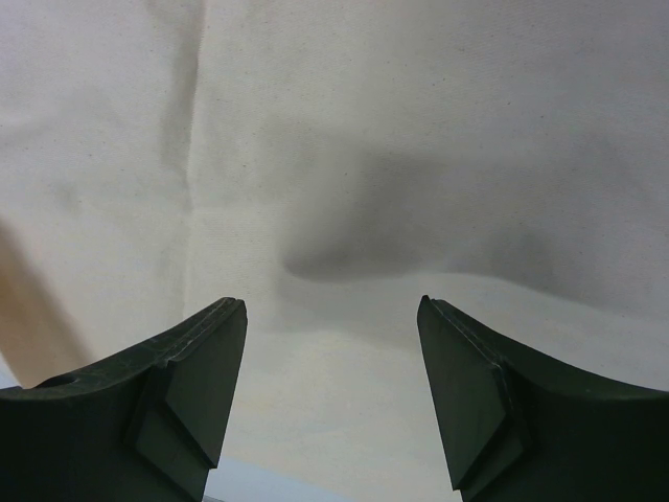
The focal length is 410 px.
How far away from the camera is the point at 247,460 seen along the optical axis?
0.294m

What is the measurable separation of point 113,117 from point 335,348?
0.475 ft

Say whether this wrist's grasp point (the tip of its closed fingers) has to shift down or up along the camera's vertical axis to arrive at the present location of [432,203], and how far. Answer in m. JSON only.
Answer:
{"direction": "up", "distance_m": 0.036}

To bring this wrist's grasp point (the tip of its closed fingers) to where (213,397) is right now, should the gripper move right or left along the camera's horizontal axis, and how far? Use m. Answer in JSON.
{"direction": "left", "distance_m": 0.029}

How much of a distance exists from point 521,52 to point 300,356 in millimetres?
166

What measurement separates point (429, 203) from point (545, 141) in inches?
1.69

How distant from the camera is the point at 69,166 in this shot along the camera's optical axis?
0.619 feet

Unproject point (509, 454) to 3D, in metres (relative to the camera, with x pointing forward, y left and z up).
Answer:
(0.074, -0.032, -0.037)

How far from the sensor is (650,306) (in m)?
0.153

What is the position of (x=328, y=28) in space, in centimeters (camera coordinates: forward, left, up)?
(13.1, 0.1, 7.1)

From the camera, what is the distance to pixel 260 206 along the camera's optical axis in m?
0.173

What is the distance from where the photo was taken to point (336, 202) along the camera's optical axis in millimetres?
163

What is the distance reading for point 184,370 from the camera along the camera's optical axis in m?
0.090

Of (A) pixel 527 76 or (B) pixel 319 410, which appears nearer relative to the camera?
(A) pixel 527 76

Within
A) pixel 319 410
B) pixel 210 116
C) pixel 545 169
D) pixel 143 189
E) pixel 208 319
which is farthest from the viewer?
pixel 319 410

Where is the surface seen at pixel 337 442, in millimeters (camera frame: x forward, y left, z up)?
(253, -3, -119)

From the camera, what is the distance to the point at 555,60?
0.119 metres

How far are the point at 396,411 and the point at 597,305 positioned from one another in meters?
0.114

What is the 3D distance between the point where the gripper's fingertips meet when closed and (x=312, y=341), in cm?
6.7

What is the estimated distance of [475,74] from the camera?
0.127 metres

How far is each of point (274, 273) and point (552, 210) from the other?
0.385 ft

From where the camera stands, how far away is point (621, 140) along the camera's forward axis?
0.414 feet

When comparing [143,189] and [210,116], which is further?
[143,189]

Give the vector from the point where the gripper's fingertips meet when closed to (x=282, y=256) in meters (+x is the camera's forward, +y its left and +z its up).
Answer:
(0.036, 0.019, 0.016)

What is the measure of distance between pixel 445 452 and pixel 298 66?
0.130 m

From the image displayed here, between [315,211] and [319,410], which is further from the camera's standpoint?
[319,410]

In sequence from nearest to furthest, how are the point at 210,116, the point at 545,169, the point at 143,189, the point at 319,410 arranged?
the point at 545,169, the point at 210,116, the point at 143,189, the point at 319,410
